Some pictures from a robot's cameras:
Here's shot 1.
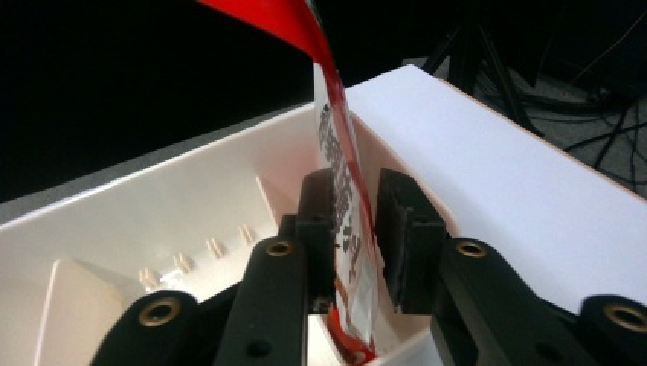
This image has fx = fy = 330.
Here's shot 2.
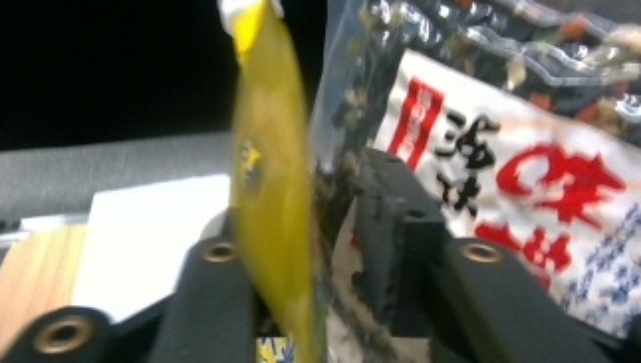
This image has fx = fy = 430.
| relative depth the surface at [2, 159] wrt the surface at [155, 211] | 1.067 m |
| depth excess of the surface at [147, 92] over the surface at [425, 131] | 1.002 m |
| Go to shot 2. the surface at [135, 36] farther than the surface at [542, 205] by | 0.890 m |
